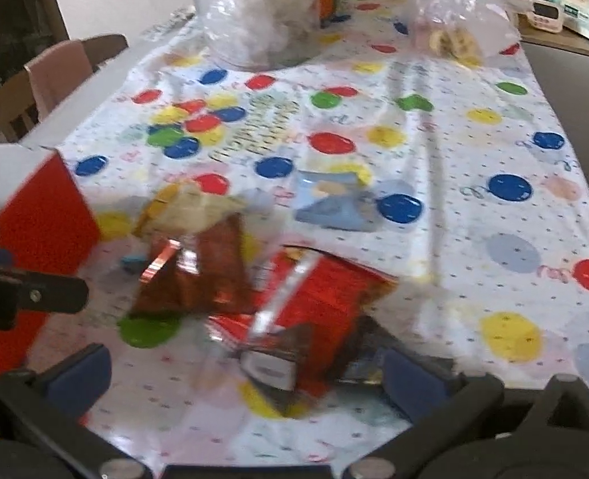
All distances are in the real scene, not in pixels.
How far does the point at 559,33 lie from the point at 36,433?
96.3cm

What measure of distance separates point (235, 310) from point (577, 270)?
297 mm

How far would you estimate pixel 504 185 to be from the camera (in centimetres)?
39.9

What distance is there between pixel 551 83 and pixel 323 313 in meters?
0.744

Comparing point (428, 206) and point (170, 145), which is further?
point (170, 145)

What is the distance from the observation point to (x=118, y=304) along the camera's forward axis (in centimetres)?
33.3

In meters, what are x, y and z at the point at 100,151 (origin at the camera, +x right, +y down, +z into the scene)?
(-0.252, -0.118, 0.508)

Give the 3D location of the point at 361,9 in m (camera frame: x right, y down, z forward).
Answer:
(0.144, -0.460, 0.761)

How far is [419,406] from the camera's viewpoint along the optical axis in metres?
0.103

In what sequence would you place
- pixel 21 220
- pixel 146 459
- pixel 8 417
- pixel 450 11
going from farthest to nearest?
pixel 450 11 > pixel 21 220 > pixel 146 459 > pixel 8 417

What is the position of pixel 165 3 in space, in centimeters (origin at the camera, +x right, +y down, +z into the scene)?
(-34.8, -67.0, 102.7)

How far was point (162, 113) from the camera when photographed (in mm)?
557

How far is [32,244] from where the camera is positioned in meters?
0.303

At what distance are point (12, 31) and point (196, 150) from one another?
3.200 metres

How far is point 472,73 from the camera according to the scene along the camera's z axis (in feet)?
1.890

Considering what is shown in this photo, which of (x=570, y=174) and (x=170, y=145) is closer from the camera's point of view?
(x=570, y=174)

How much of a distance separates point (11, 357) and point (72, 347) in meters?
0.057

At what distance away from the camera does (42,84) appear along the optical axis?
2.582 ft

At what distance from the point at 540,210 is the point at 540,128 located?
16.5cm

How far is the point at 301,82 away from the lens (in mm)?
576

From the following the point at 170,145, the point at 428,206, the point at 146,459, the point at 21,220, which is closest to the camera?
the point at 146,459

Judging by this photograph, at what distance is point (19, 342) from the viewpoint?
0.960 feet
